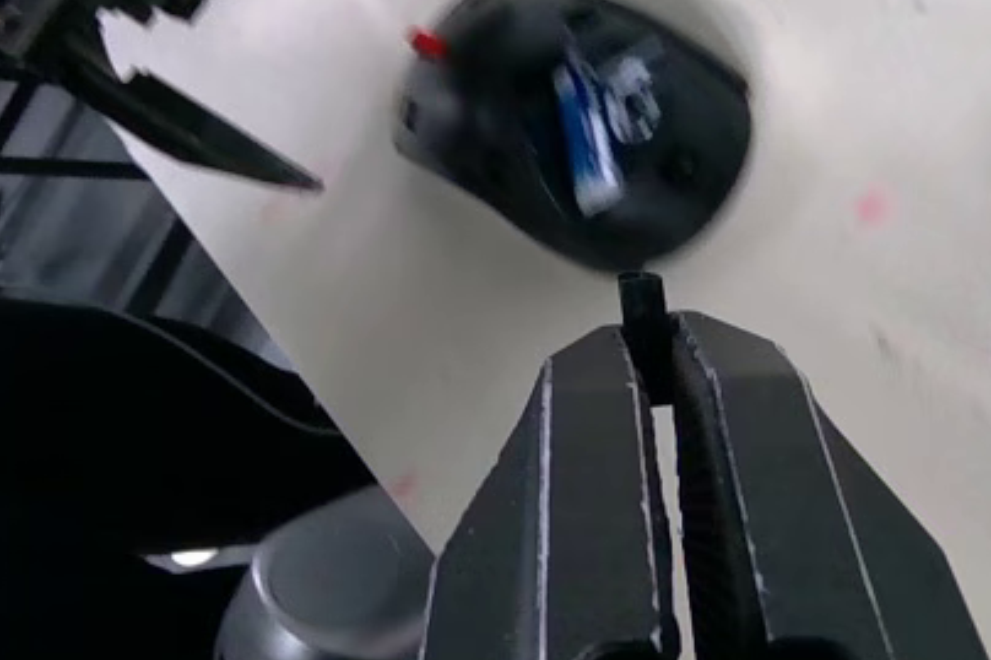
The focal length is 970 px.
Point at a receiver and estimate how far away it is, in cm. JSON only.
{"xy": [638, 295], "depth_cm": 10.2}
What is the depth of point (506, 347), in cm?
24.0
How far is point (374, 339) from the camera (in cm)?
26.6
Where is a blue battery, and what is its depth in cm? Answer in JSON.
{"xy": [585, 128], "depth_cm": 21.7}
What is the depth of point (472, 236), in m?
0.259
